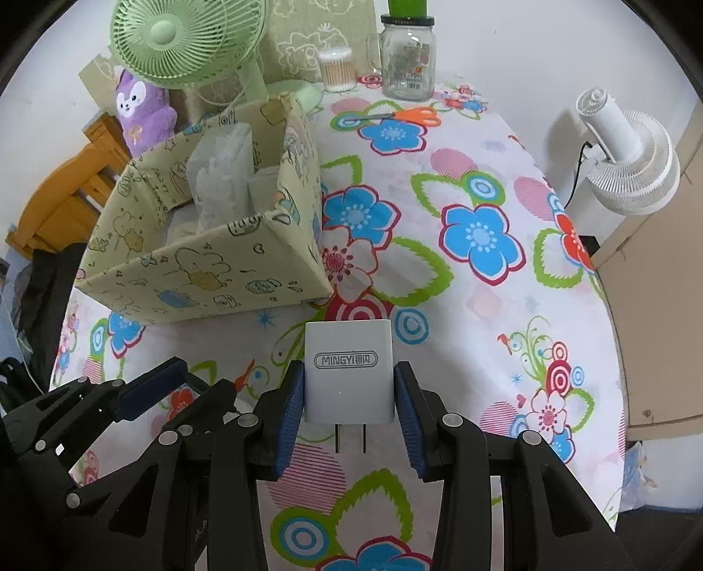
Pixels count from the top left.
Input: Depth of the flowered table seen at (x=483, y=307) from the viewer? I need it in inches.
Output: Somewhere near 7.4 in.
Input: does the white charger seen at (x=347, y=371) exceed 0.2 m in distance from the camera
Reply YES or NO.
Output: NO
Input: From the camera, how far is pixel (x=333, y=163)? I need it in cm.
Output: The depth is 26.9 cm.
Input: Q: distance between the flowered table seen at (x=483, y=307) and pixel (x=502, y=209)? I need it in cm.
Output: That's roughly 10.9 cm.
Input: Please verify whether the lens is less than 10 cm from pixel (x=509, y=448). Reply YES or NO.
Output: YES
